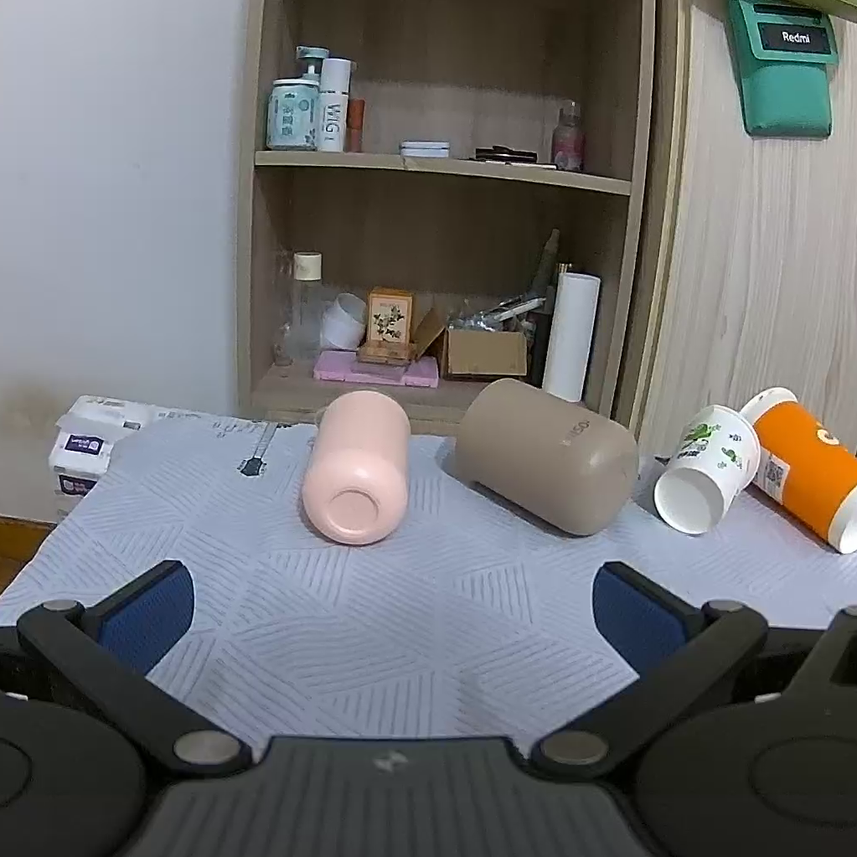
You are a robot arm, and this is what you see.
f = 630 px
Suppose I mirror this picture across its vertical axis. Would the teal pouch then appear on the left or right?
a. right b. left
b
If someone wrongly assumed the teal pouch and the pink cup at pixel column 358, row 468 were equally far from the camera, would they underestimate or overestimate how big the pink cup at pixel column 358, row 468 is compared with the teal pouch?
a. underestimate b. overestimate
b
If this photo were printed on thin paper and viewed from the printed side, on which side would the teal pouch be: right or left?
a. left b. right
b
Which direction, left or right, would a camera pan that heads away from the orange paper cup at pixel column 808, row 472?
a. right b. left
b
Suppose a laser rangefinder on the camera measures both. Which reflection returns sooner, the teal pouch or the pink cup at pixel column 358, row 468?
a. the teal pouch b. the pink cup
b
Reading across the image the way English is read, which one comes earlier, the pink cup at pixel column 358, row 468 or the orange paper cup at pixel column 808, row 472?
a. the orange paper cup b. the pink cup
b
